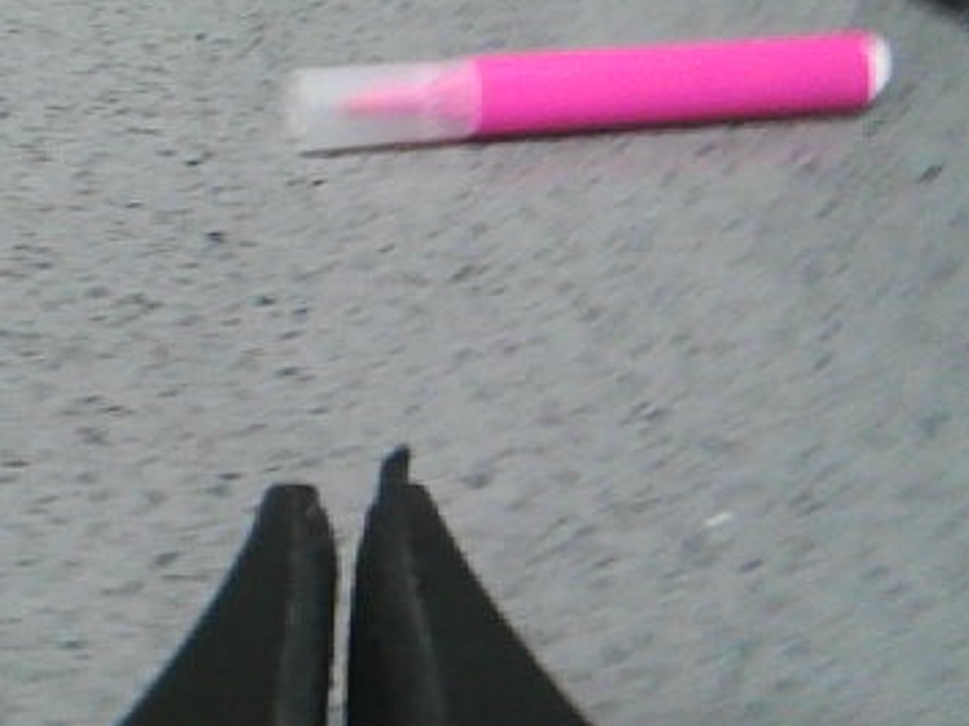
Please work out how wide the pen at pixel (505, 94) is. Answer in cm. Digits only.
1.6
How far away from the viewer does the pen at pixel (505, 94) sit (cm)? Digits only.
25.8
